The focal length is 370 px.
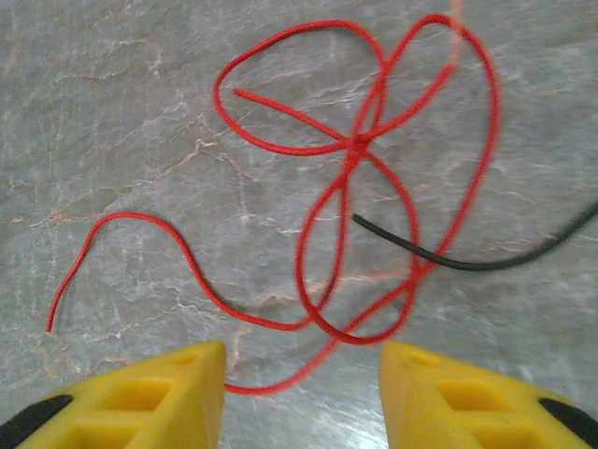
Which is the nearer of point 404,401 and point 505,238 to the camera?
point 404,401

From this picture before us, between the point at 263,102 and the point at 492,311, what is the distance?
0.474 feet

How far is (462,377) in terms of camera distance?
7.1 centimetres

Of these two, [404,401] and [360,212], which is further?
[360,212]

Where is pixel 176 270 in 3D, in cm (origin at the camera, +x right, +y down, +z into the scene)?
(-7.1, 2.7, 20.3)

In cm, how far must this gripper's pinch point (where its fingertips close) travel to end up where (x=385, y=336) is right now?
7.1

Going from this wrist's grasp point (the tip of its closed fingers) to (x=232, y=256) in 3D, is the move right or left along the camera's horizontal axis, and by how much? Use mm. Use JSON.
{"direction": "left", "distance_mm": 37}

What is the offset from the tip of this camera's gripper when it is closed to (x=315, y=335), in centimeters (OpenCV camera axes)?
(0.5, 1.7, 7.5)

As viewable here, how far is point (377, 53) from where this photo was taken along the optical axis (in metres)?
0.171

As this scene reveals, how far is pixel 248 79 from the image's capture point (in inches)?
7.79

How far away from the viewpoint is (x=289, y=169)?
18.3cm

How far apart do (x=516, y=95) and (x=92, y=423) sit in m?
0.171

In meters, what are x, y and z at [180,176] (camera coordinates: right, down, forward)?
(-0.070, -0.026, 0.209)

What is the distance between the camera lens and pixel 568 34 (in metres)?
0.142

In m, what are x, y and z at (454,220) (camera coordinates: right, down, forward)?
(0.063, 0.000, 0.151)

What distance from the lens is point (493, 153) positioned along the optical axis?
0.148 meters

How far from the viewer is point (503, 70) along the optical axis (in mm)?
150

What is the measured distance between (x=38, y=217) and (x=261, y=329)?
0.190m

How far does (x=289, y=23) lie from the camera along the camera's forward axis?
0.629 feet

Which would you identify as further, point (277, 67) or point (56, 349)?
point (56, 349)

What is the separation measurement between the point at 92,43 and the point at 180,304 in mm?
195

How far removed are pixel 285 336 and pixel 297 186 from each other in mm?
72

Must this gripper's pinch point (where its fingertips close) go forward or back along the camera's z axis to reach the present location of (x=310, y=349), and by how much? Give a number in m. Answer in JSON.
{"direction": "forward", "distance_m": 0.075}

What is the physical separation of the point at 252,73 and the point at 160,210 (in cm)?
9.4

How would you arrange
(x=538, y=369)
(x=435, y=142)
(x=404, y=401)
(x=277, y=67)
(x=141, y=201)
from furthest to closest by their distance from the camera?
1. (x=141, y=201)
2. (x=277, y=67)
3. (x=435, y=142)
4. (x=538, y=369)
5. (x=404, y=401)

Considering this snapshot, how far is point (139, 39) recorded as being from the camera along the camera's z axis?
0.234m

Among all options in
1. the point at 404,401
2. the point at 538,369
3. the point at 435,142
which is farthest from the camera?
the point at 435,142
